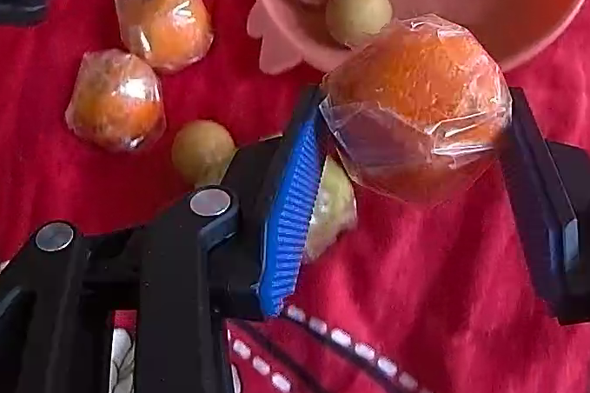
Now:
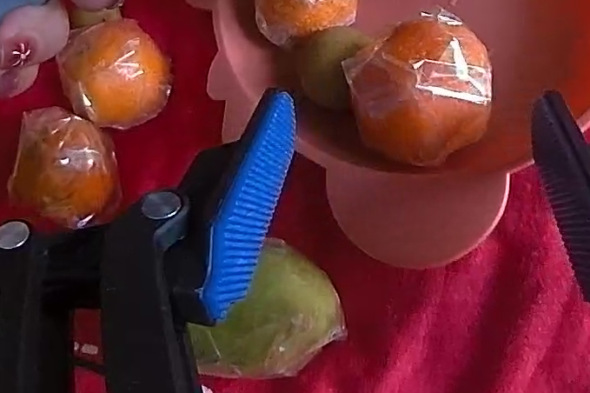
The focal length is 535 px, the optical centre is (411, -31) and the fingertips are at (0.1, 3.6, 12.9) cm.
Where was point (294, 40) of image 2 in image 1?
out of view
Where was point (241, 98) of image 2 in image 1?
[276, 35]
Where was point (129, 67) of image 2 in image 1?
[183, 15]
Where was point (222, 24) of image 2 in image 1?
out of view
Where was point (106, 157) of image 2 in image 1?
[157, 89]
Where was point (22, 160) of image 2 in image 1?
[83, 90]
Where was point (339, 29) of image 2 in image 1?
out of view
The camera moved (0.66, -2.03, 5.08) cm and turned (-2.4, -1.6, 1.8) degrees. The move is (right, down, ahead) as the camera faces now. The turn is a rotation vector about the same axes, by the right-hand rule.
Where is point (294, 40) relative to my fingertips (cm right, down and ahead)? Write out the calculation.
Same point in image 1: out of view, so can't triangulate
Depth ~ 17.1 cm
Right of the camera = (x - centre x) * depth / focal length = (294 - 411) * 17.1 / 535 = -3.7 cm
Down from the camera = (y - centre y) * depth / focal length = (40 - (-31)) * 17.1 / 535 = 2.3 cm
Offset = (right, down, depth) - fingertips = (-3.7, 2.3, 17.1) - (0.1, 3.6, 12.9) = (-3.8, -1.3, 4.2) cm
Between the fingers? no
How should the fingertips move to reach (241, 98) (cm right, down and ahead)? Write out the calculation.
Same point in image 1: (276, 35)
Lens distortion: noticeable, but triangulation still works here
With the camera's turn undone = (276, 35) rotated by (2.4, 1.6, -1.8) degrees = (294, 16)
Disparity in y = 16 - 98 = -82 px
Pixels from centre = 16 - (-31) = 47 px
Depth = (focal length * move down - pixels from centre * move ahead) / disparity = (535 * (-2.03) - 47 * 5.08) / (-82) = (-1086.05 - 238.76) / (-82) = -1324.81 / (-82) = 16.2 cm
Right of the camera ~ -5.5 cm
Down from the camera ~ 4.1 cm
Offset = (right, down, depth) - fingertips = (-5.5, 4.1, 16.2) - (0.1, 3.6, 12.9) = (-5.6, 0.5, 3.3) cm
Between the fingers? no
